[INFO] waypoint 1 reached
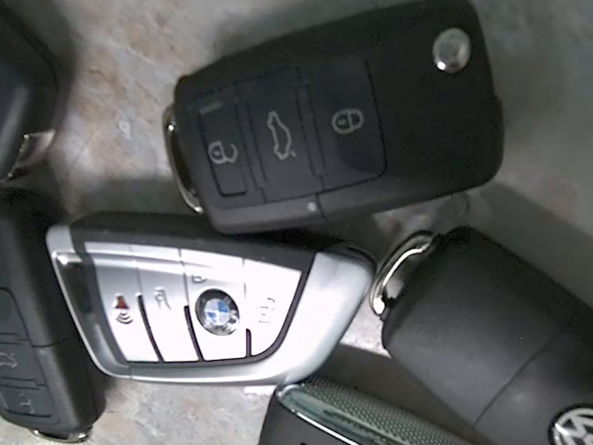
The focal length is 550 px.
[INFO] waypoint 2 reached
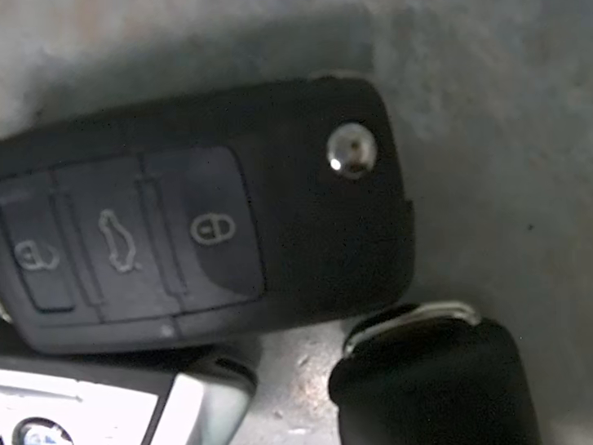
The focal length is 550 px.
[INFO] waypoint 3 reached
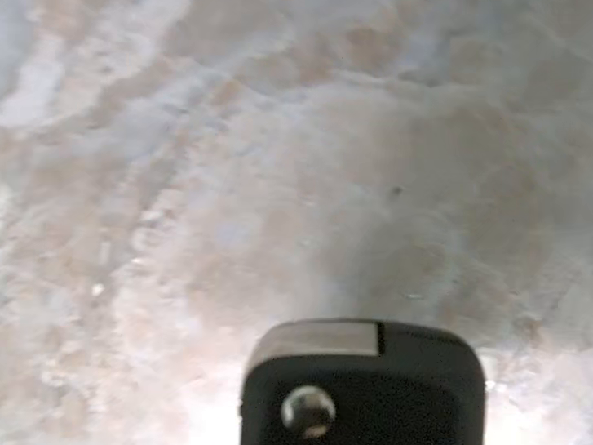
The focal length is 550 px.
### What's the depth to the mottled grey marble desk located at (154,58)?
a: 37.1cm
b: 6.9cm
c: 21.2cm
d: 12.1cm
d

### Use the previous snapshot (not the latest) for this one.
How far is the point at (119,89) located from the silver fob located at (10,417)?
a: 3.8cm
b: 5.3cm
b

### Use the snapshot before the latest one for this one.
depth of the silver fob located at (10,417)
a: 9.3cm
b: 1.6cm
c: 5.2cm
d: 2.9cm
a

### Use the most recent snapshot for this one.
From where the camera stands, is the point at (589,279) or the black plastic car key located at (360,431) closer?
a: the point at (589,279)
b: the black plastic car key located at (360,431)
b

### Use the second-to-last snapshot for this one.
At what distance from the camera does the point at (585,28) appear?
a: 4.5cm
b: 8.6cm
b

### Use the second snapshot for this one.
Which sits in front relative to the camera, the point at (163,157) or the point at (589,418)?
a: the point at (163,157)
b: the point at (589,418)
a

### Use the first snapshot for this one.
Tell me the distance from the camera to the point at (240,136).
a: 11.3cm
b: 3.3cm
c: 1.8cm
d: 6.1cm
a

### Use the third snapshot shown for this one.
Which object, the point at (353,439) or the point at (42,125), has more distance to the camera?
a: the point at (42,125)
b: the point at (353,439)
a

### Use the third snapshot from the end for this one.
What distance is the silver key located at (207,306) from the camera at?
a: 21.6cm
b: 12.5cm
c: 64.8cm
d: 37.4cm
b

